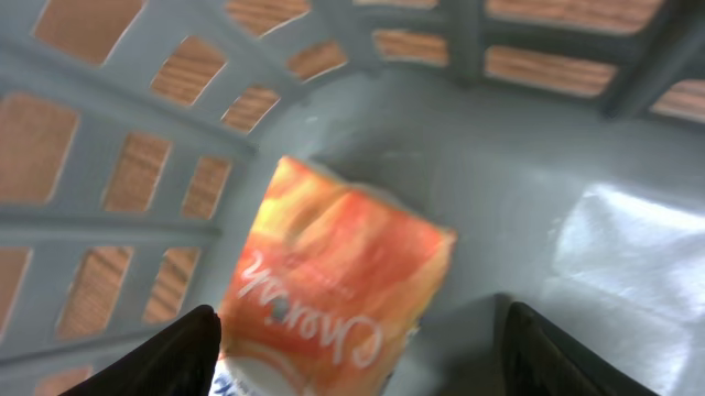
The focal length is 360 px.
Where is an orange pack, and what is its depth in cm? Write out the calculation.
Location: (342, 268)
Edges: (240, 258), (406, 335)
Apparent span = √((406 − 240)² + (335 − 258)²) = 183 px
Physical span ≈ 4.8 cm
Distance = focal length × physical span / apparent span = 360 × 4.8 / 183 = 9.4 cm
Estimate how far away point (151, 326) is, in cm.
11.2
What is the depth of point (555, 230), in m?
0.10
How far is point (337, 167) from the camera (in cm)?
12.0
